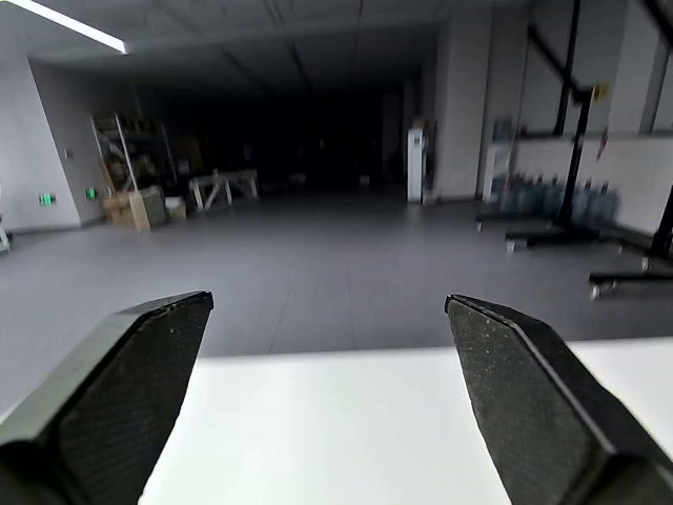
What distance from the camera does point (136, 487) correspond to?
61 mm

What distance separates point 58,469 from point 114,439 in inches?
0.46

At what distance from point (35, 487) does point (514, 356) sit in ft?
0.27

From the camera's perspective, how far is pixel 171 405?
2.92 inches

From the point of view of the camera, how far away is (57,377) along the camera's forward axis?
0.173 feet

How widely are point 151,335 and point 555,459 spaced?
0.08 m

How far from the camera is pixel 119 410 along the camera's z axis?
58 mm

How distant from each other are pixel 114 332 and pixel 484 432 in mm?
84

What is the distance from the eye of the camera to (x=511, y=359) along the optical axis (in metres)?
0.07

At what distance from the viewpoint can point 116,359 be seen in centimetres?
5.8

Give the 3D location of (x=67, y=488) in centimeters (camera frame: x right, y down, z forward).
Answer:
(-4.0, 3.2, 4.7)

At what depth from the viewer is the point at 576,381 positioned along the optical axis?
0.183ft

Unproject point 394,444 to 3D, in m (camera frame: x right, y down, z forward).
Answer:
(0.063, 0.184, 0.348)

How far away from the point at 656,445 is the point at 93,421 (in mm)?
86

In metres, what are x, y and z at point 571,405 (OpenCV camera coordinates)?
(0.038, 0.021, 0.052)

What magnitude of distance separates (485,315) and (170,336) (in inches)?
2.96

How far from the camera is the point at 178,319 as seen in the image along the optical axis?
3.09 inches

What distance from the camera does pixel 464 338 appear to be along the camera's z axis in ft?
0.29
